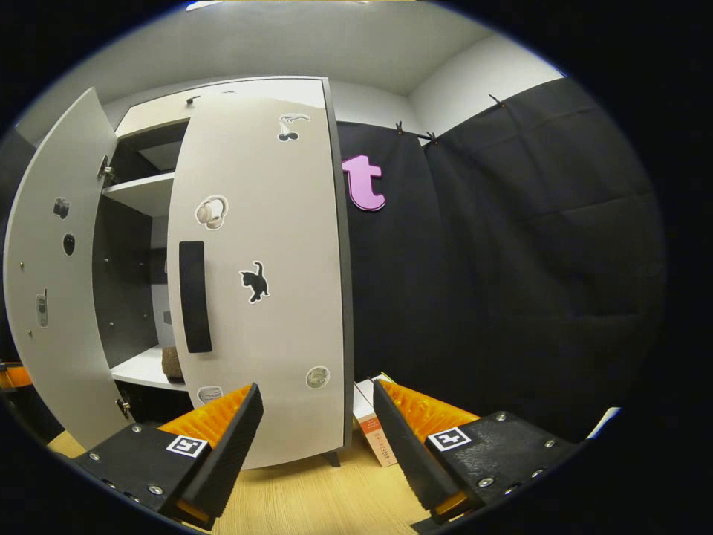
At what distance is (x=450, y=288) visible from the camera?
1077 millimetres

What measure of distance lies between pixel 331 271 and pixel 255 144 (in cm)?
27.8

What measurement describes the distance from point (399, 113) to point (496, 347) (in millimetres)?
1680

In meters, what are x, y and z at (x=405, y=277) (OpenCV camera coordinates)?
(0.209, 0.047, 0.995)

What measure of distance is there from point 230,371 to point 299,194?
329 millimetres

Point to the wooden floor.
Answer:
[310, 506]

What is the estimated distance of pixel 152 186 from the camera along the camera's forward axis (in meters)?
0.345

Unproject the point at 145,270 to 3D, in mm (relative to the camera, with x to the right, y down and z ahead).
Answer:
(-624, 7, 500)

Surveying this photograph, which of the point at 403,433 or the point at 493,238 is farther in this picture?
the point at 493,238

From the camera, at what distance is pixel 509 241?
858mm

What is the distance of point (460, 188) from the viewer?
1.083 m

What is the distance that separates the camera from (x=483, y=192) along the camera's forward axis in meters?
0.962

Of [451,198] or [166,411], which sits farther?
[451,198]

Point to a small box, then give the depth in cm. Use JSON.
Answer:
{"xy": [370, 435], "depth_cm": 37.1}

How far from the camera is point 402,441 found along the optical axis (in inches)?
3.17

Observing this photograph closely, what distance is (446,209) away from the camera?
1.129 meters

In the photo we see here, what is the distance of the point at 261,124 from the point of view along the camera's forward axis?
13.08 inches

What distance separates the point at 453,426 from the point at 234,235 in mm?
335

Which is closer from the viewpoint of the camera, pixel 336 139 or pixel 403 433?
pixel 403 433
